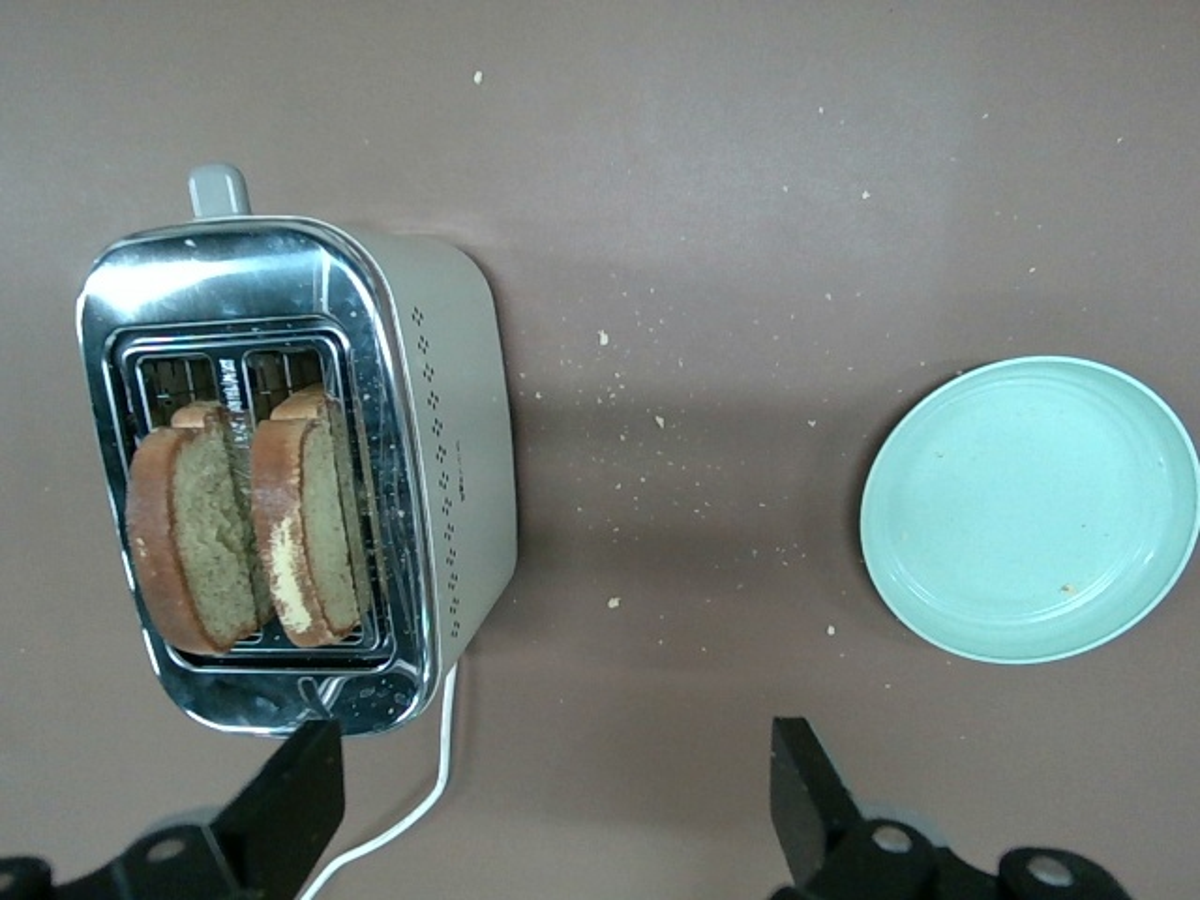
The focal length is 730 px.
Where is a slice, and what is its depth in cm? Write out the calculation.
Pixel: (184, 505)
Edge pixels: (167, 428), (214, 652)
Size in pixels = √((214 - 167)² + (652 - 428)²) = 229 px
Physical size ≈ 9.6 cm
Distance = focal length · physical size / size in pixels = 730 · 9.6 / 229 = 30.6 cm
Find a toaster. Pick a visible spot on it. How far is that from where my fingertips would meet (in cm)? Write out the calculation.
Where the fingertips would meet: at (560, 732), depth ≈ 16.4 cm
Toaster: at (231, 308), depth ≈ 30.6 cm
Ahead = object depth - fingertip depth = 30.6 - 16.4 = 14.2 cm
Right of the fingertips ≈ -14.9 cm
Down from the fingertips ≈ -12.6 cm
Distance = √(ahead² + right² + down²) = √(14.2² + (-14.9)² + (-12.6)²) = 24.1 cm
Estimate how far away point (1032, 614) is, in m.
0.475
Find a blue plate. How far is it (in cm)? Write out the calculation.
Pixel: (1032, 497)
Edge pixels: (1030, 359), (1030, 662)
Size in pixels = 662 - 359 = 303 px
Physical size ≈ 19.9 cm
Distance = focal length · physical size / size in pixels = 730 · 19.9 / 303 = 47.9 cm
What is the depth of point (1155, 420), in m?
0.427
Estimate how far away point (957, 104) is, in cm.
41.7
